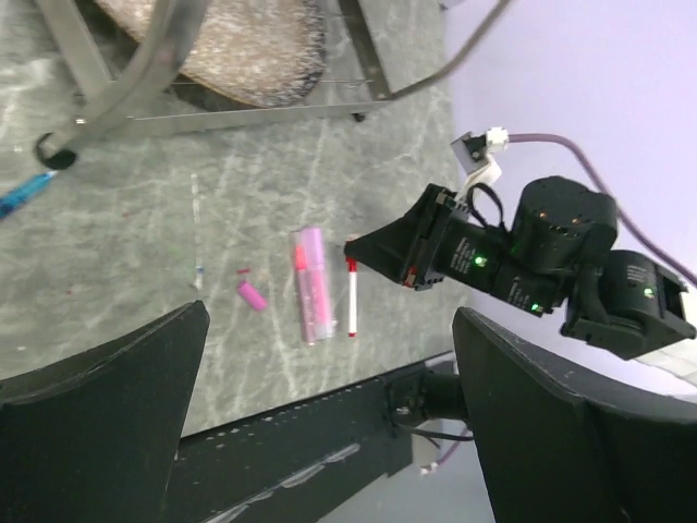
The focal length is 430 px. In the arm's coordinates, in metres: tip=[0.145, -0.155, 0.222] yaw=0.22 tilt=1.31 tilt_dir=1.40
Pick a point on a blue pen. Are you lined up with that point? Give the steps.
Blue pen: at (20, 195)
Where the gripper would land if lowered straight down: (70, 332)
Gap right in the image ≈ -0.042 m
Gap up in the image ≈ 0.080 m
Image right, in the arm's axes = (cos(yaw), sin(yaw)) = (cos(0.22), sin(0.22)) = (0.976, 0.218)
Image up, in the arm's axes = (-sin(yaw), cos(yaw)) = (-0.218, 0.976)
Move = gap right · image right + gap up · image up = -0.042 · (0.976, 0.218) + 0.080 · (-0.218, 0.976) = (-0.058, 0.069) m
Goal = tip + move = (0.145, -0.155) + (-0.058, 0.069) = (0.087, -0.086) m
Length of the move = √((-0.058)² + 0.069²) = 0.090 m
Lined up (within 0.02 m)? 0.090 ≥ 0.02, so no
